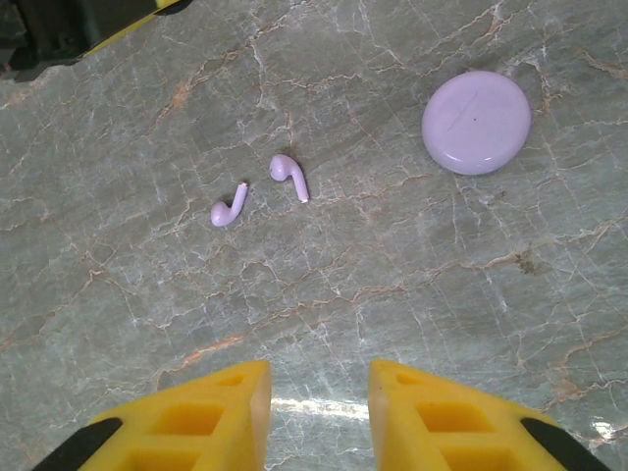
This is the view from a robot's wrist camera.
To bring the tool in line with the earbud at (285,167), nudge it left.
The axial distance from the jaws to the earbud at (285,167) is 5.9 in.
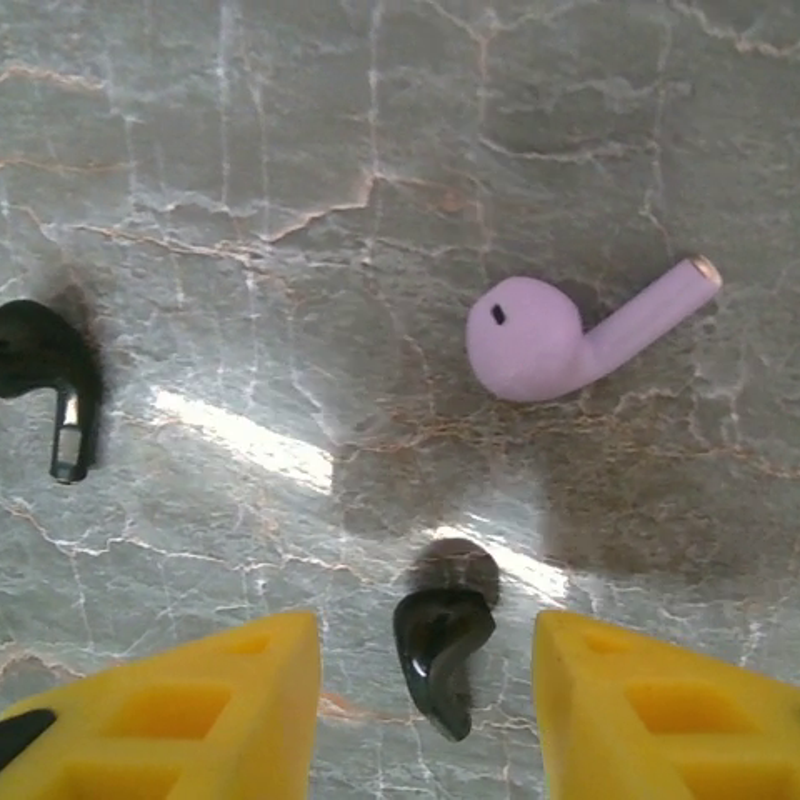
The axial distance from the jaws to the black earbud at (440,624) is 0.3 in.
